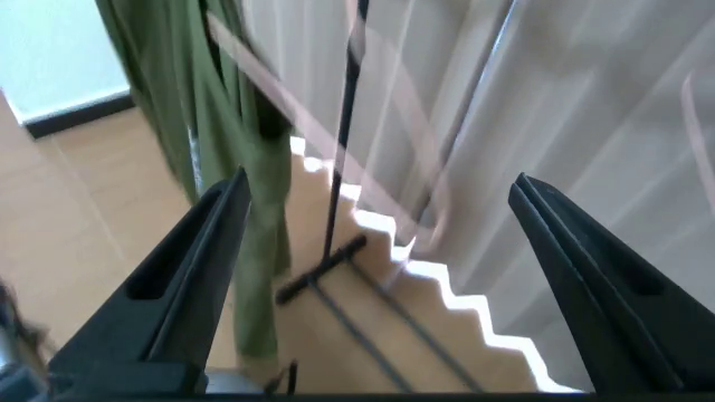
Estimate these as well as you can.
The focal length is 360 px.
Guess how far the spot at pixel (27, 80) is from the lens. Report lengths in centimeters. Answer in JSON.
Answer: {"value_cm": 132.4}
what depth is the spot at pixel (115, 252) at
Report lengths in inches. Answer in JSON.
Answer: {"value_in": 46.0}
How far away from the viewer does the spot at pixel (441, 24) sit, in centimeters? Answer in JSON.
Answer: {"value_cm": 67.5}
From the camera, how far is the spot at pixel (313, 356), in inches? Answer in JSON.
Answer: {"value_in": 40.6}
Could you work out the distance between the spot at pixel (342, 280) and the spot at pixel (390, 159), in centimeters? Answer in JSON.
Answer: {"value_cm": 42.8}
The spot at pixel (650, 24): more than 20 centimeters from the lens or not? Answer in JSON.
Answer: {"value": true}
